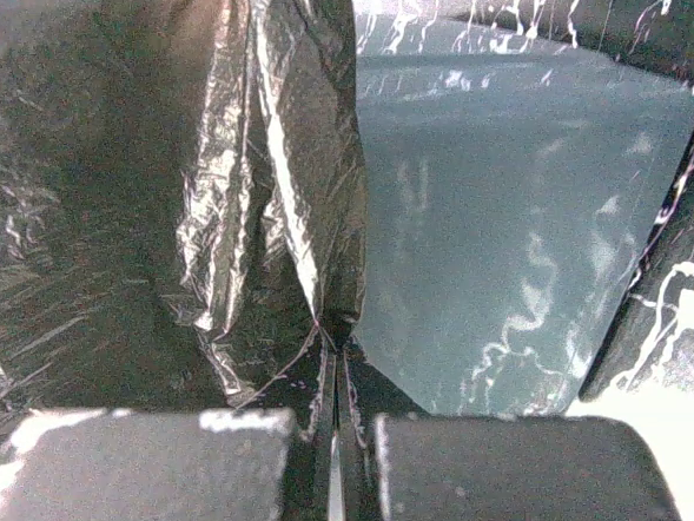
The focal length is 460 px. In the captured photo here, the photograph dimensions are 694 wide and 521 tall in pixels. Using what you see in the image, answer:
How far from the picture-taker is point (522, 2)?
0.893ft

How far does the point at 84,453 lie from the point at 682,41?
256 mm

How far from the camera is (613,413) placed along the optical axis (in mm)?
270

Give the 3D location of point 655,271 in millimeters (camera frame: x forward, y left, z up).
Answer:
(230, -154, -6)

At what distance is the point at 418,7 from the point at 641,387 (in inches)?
12.15

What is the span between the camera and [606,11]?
22.7 centimetres

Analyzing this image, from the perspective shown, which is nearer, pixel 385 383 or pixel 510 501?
pixel 510 501

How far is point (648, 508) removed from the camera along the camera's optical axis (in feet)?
0.099

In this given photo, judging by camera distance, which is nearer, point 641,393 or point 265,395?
point 265,395

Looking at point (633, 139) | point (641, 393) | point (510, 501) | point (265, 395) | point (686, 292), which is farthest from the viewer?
point (641, 393)

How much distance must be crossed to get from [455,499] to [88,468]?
0.028 meters

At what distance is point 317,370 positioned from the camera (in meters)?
0.099

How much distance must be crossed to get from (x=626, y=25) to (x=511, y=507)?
0.258m

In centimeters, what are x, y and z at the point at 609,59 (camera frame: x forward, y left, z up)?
(22.4, -12.7, 9.7)

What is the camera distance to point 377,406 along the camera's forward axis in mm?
82

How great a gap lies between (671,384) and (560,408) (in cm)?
7.0

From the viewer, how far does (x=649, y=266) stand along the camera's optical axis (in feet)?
0.763

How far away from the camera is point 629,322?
0.814 ft

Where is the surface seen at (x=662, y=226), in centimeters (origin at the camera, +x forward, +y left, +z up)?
(22.2, -15.2, 1.6)

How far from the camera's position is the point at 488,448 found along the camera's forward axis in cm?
3.3

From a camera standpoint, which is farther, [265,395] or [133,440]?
[265,395]

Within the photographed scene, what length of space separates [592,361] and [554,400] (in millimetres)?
33

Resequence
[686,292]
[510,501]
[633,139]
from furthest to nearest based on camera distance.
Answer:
[686,292], [633,139], [510,501]
